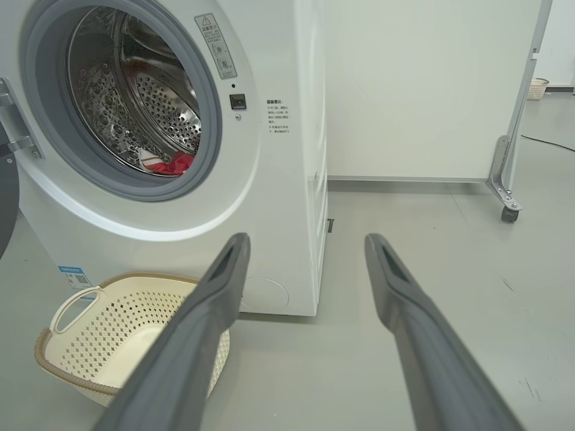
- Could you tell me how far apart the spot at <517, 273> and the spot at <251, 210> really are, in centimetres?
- Approximately 66 centimetres.
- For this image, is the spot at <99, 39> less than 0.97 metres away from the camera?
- Yes
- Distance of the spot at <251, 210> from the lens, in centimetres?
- About 47 centimetres.
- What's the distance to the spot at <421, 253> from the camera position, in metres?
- Somewhere near 0.78 metres.
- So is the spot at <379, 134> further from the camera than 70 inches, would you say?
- No
